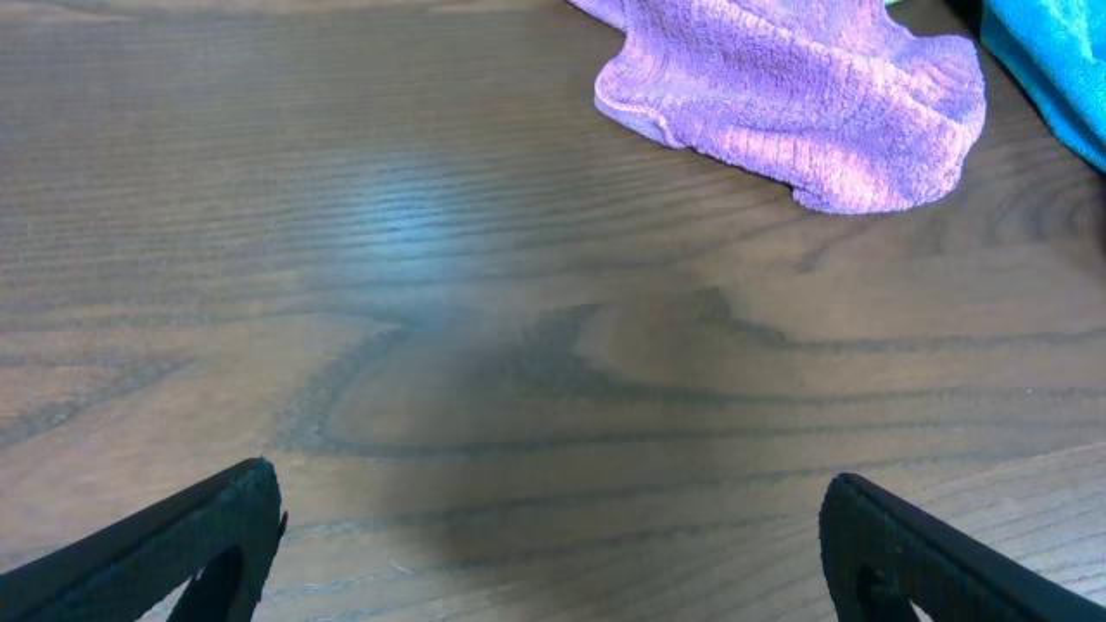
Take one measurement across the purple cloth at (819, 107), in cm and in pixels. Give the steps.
Real size ≈ 18.8 cm
Edge pixels: (598, 107), (984, 107)
Size in the image = 984 - 598 = 386 px
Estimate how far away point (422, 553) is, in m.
0.187
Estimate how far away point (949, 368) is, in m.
0.246
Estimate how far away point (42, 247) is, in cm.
21.3
